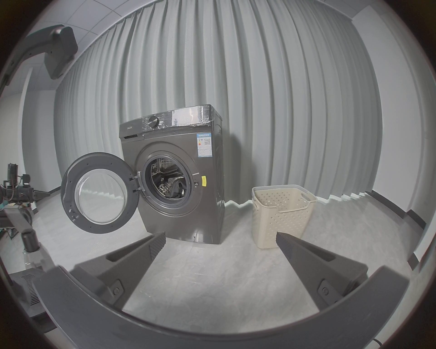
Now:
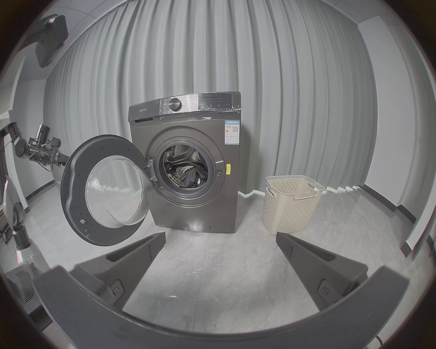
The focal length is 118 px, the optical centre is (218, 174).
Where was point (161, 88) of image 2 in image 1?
[155, 101]
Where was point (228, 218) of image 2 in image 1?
[210, 229]
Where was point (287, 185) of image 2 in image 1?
[278, 196]
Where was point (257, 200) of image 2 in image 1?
[250, 210]
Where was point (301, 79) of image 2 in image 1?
[293, 83]
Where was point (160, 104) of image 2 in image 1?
[142, 122]
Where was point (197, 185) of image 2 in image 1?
[182, 195]
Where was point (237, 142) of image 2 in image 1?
[210, 154]
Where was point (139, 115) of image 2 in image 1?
[127, 132]
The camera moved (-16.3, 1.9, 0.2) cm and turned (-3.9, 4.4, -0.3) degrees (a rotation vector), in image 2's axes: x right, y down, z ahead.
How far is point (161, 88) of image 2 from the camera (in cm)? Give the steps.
Match in image 1: (155, 101)
Lens distortion: too large to triangulate
Estimated depth ≈ 85.0 cm
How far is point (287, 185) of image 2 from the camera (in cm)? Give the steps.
Match in image 1: (278, 196)
Lens distortion: too large to triangulate
Estimated depth ≈ 84.0 cm
